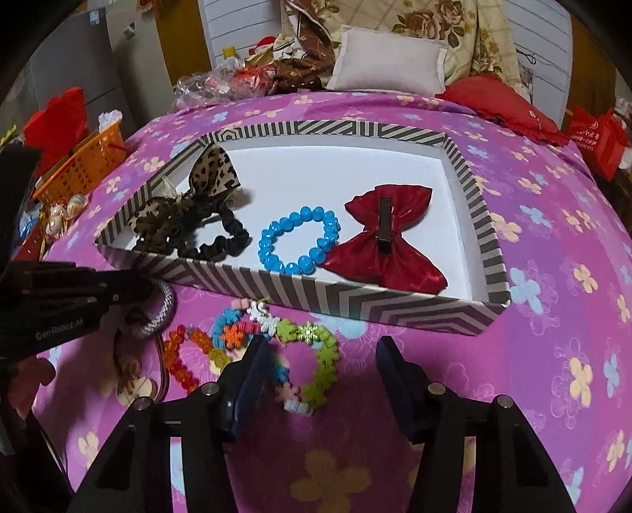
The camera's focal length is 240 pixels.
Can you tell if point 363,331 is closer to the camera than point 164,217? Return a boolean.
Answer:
True
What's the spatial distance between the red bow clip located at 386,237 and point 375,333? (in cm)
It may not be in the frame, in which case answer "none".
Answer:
5.8
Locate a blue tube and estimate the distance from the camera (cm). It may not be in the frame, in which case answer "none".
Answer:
none
